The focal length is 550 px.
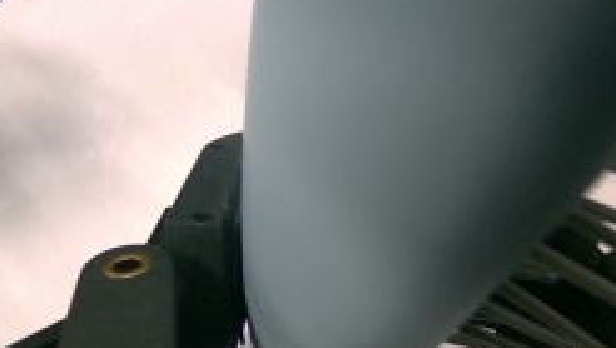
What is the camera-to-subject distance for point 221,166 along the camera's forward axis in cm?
9.6

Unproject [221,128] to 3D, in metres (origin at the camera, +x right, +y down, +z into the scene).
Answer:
(-0.050, -0.026, 0.316)

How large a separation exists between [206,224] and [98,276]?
0.054ft

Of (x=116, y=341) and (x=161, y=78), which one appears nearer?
(x=116, y=341)

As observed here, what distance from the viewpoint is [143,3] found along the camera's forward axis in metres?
0.417

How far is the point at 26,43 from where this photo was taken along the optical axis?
41.9cm

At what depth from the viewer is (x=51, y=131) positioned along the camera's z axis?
34.9 centimetres

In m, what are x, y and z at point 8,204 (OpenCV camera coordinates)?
(-0.173, 0.017, 0.317)

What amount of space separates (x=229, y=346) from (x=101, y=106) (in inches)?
12.09

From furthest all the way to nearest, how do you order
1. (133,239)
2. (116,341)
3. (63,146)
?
(63,146), (133,239), (116,341)

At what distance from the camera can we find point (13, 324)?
0.266 metres

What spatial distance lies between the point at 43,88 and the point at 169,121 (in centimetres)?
11.4

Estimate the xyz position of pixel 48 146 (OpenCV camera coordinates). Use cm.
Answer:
(-16.1, -1.7, 34.0)

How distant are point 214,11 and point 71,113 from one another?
12.2cm

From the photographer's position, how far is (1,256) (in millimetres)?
294

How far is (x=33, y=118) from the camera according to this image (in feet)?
1.181

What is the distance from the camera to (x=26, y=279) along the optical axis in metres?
0.281

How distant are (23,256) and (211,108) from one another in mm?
130

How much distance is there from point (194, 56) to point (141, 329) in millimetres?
321

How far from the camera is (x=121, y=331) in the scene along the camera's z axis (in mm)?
61

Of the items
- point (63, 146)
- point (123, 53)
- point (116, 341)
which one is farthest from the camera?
point (123, 53)

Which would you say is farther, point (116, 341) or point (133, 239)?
point (133, 239)
